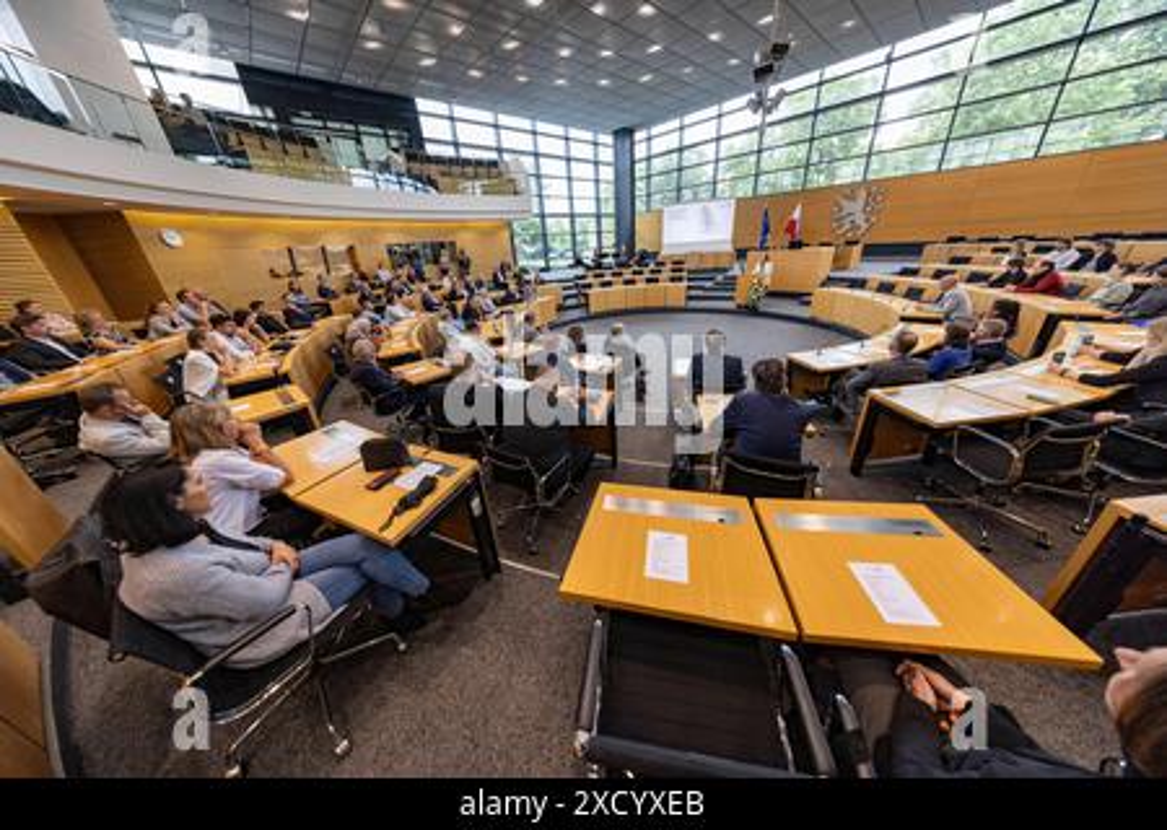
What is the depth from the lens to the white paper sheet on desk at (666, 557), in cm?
147.6
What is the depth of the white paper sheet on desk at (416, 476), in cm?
219.0
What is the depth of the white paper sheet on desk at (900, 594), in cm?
129.3
